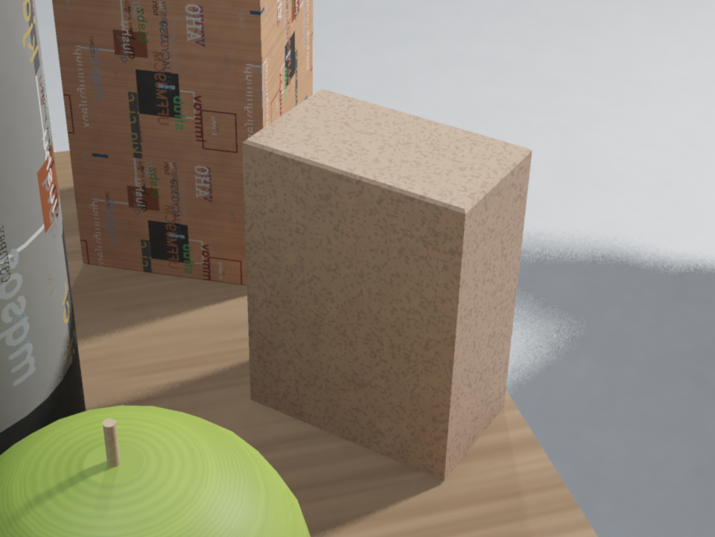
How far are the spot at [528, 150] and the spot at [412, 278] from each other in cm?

Approx. 4.5 cm.

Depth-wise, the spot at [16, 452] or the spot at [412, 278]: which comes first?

The spot at [16, 452].

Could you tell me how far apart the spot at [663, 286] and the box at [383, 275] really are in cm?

Approx. 130.8 cm.

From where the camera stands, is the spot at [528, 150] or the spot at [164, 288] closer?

The spot at [528, 150].

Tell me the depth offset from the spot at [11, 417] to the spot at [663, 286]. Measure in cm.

Approx. 127.4 cm.

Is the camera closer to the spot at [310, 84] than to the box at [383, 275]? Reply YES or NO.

NO.

